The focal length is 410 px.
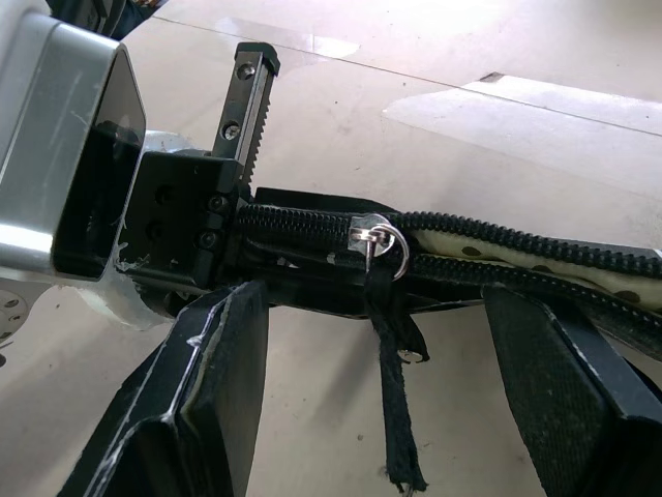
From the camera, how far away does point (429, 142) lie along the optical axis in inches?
8.84

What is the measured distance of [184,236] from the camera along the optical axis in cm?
11.1

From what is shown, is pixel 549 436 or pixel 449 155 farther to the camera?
pixel 449 155

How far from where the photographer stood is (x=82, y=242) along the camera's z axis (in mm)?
73

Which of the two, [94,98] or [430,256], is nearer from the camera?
[94,98]

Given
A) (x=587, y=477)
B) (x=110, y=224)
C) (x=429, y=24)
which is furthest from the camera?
(x=429, y=24)

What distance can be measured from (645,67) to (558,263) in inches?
7.55

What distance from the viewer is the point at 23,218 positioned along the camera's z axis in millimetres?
66

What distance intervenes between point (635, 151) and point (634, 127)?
0.047 feet

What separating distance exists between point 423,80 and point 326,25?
0.379 ft

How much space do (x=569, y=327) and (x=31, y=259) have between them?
0.091 m

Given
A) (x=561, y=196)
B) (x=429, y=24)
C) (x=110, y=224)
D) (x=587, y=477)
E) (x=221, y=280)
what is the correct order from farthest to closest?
(x=429, y=24), (x=561, y=196), (x=221, y=280), (x=110, y=224), (x=587, y=477)

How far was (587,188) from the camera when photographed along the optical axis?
0.595 feet

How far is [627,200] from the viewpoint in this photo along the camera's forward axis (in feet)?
0.565

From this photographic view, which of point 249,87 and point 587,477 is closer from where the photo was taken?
point 587,477

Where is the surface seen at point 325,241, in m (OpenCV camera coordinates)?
(0.000, -0.002, 0.108)

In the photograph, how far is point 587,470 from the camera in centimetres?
6.0

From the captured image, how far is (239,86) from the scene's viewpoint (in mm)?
133

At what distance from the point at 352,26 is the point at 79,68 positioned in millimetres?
280

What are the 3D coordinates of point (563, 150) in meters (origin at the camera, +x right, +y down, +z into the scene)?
(0.114, -0.047, 0.195)

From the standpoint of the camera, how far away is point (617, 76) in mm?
205

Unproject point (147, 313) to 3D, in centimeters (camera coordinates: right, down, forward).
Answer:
(-5.8, 2.1, 13.2)
